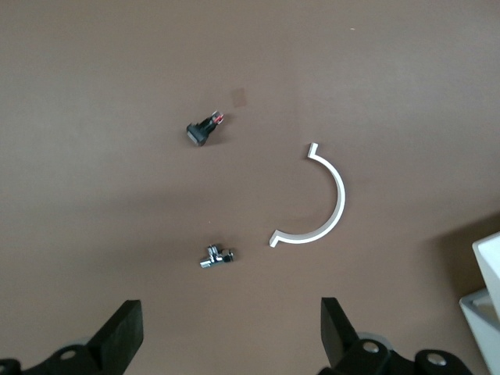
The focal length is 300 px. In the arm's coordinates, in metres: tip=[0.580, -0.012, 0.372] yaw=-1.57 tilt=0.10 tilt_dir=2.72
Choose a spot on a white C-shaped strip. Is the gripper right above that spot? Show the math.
White C-shaped strip: at (278, 236)
Spot straight below the gripper: (255, 187)
Offset right in the image ≈ 0.040 m
Offset up in the image ≈ -0.085 m
Image right, in the arm's axes = (cos(yaw), sin(yaw)) = (cos(-1.57), sin(-1.57)) = (0.001, -1.000)
Image up, in the arm's axes = (-sin(yaw), cos(yaw)) = (1.000, 0.001)
Move = offset right × image right + offset up × image up = 0.040 × (0.001, -1.000) + (-0.085) × (1.000, 0.001) = (-0.085, -0.040) m
New position = tip + move = (0.580, -0.012) + (-0.085, -0.040) = (0.495, -0.052) m
Length of the move = √((-0.085)² + (-0.040)²) = 0.094 m
Lined up (within 0.02 m)? 0.094 ≥ 0.02, so no
